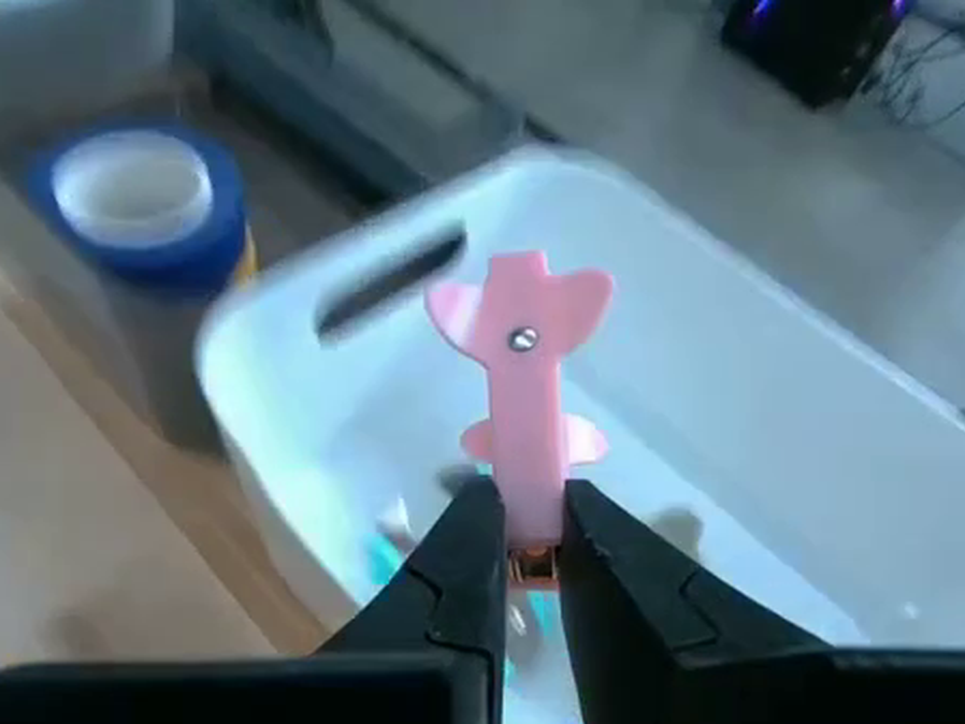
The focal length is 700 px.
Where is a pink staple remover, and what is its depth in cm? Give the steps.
Location: (519, 366)
Edge pixels: (517, 252), (517, 587)
Span in the image = 587 - 252 = 335 px
Actual span ≈ 5.2 cm
Distance from the camera = focal length · actual span / span in the image = 700 · 5.2 / 335 = 10.9 cm
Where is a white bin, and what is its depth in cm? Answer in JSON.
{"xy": [781, 409], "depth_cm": 20.7}
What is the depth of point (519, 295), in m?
0.111
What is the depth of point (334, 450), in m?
0.226
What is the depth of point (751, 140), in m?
2.206
